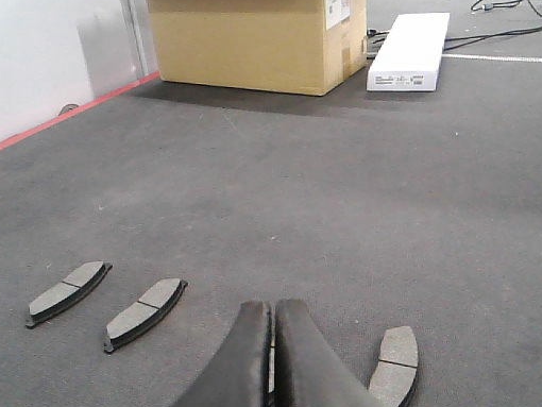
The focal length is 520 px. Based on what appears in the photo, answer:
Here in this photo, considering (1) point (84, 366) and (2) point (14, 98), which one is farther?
(2) point (14, 98)

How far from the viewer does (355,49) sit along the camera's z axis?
1240 millimetres

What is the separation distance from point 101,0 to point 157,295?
987 mm

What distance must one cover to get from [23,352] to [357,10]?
3.287 feet

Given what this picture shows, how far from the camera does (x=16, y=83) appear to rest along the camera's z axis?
3.650ft

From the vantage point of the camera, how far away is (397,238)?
643 millimetres

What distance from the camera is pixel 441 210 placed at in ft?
2.265

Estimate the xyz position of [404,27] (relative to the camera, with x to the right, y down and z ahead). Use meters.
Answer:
(0.354, -0.470, 1.408)

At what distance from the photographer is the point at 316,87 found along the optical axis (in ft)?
3.733

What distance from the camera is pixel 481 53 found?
1306mm

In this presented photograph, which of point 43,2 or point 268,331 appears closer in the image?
point 268,331

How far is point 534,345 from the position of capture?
47.4cm

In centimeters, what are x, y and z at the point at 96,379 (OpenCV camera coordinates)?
(-16.2, 16.4, 48.9)

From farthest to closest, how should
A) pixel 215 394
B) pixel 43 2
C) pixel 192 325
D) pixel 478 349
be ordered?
pixel 43 2 → pixel 192 325 → pixel 478 349 → pixel 215 394

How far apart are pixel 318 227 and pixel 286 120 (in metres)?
0.405

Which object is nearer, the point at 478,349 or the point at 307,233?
the point at 478,349

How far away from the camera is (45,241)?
2.339 feet

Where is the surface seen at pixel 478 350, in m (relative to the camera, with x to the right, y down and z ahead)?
(0.187, 0.133, 0.476)

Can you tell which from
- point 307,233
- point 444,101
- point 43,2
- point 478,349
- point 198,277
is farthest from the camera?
point 43,2

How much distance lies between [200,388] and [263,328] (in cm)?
2.6

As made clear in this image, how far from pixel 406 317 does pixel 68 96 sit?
100.7 cm

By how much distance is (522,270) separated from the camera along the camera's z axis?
56.9 cm

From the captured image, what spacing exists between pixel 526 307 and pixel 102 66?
1.139 metres
